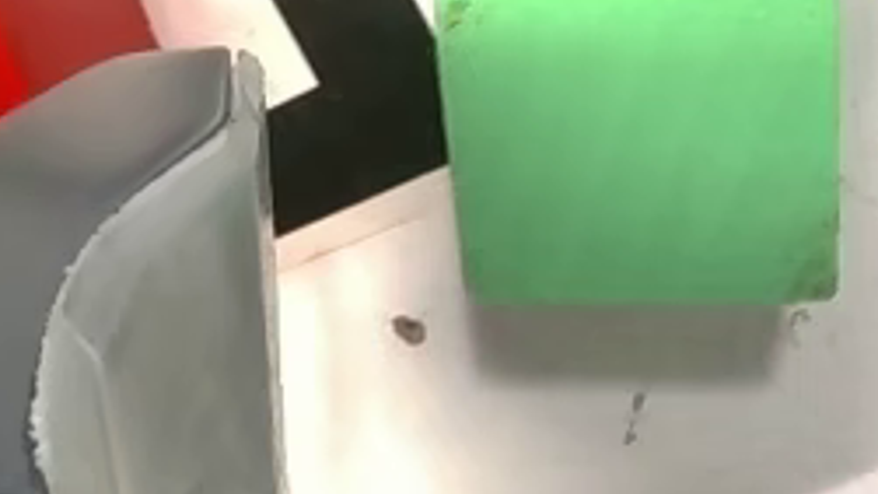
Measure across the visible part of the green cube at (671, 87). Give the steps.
Real size ≈ 3.9 cm
Edge pixels: (442, 87), (837, 87)
Size in the image = 837 - 442 = 395 px
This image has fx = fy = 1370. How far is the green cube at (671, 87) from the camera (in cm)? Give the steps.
Distance from the camera = focal length × real size / size in the image = 1370 × 3.9 / 395 = 13.5 cm
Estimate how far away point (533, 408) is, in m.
0.203
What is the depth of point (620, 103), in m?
0.139
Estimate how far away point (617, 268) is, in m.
0.146
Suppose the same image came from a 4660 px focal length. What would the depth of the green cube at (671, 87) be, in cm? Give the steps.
Distance from the camera = focal length × real size / size in the image = 4660 × 3.9 / 395 = 46.0 cm
